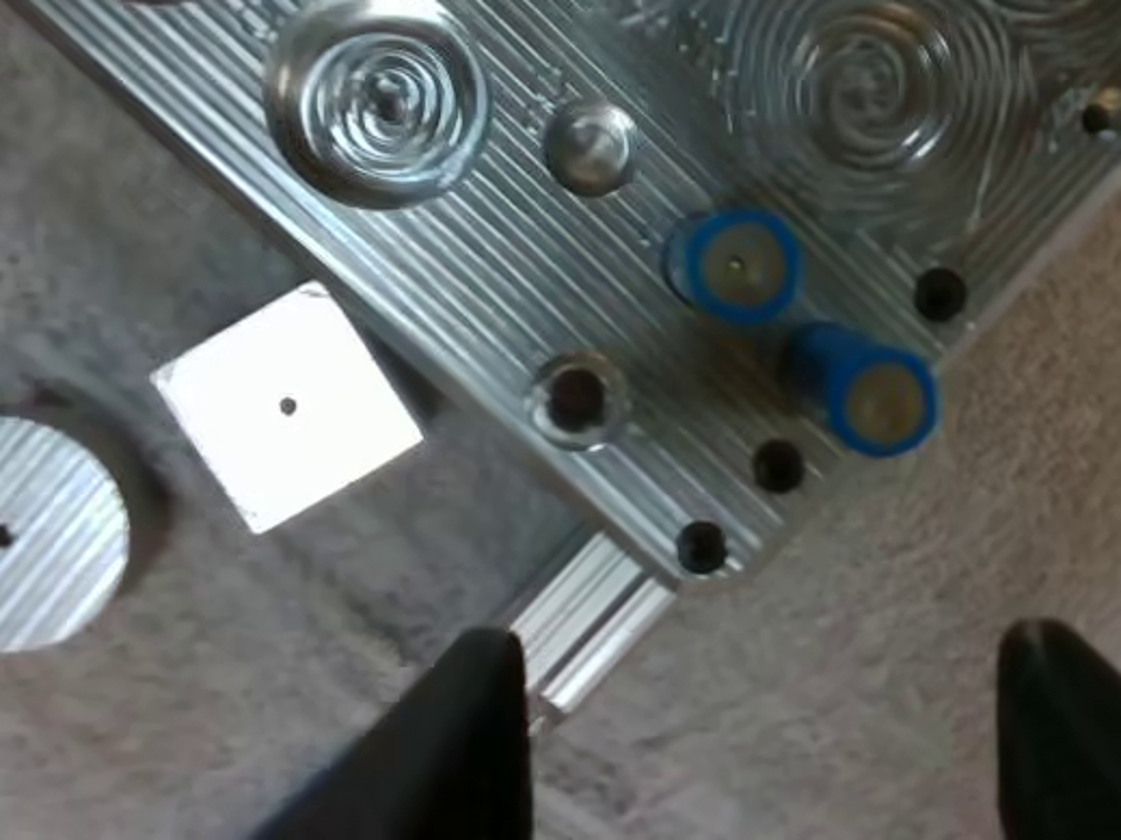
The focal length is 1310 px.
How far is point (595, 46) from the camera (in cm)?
24.5
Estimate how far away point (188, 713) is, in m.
0.31
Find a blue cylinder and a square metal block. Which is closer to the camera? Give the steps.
Blue cylinder: pixel (875, 396), depth ≈ 21.0 cm
Square metal block: pixel (284, 402), depth ≈ 27.3 cm
Depths: 21.0 < 27.3
Closer to the camera: blue cylinder
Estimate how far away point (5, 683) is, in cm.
30.1
